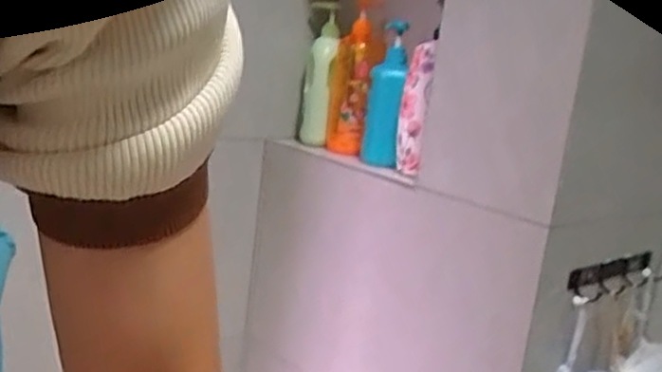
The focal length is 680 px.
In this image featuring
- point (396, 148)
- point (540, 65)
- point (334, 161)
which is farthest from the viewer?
point (334, 161)

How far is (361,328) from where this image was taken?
108.1cm

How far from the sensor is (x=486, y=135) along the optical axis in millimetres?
889

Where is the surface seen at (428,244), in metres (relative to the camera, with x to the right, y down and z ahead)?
(0.140, 0.084, 0.979)

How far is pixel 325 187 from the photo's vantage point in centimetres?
119.3

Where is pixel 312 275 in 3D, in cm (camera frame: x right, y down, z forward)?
(-3.2, 15.6, 118.8)

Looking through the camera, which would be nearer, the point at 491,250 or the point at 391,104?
the point at 491,250

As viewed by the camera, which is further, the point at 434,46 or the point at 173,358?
the point at 434,46

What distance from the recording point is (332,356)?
115.6cm

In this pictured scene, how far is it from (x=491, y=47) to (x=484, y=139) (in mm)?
118

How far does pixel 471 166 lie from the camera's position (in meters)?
0.916

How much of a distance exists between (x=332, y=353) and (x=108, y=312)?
94.0 centimetres

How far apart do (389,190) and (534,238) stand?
0.272m

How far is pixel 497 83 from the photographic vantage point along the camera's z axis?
87.3cm

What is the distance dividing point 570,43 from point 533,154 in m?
0.136

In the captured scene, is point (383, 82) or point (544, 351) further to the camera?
point (383, 82)

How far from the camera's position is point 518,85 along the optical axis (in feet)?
2.788

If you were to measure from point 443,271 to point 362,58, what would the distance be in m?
0.400

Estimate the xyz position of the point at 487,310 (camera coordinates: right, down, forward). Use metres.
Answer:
(0.209, 0.166, 0.906)

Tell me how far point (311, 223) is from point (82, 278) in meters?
0.959

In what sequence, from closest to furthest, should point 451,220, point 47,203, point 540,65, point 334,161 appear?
point 47,203, point 540,65, point 451,220, point 334,161

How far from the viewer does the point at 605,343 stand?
970mm

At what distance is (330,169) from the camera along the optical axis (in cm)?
119.5
